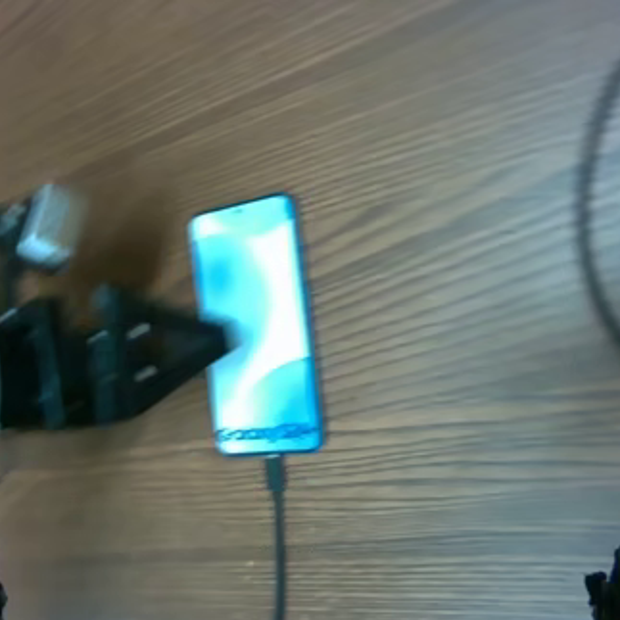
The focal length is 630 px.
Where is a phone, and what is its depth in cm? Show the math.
Pixel: (244, 233)
Edge pixels: (241, 204), (271, 454)
Span in the image = sqrt((271 - 241)**2 + (454 - 204)**2) = 252 px
Actual span ~ 15.6 cm
Depth = focal length * actual span / span in the image = 630 * 15.6 / 252 = 39.0 cm
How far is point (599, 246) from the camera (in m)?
0.311
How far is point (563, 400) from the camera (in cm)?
32.2
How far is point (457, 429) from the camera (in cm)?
34.6
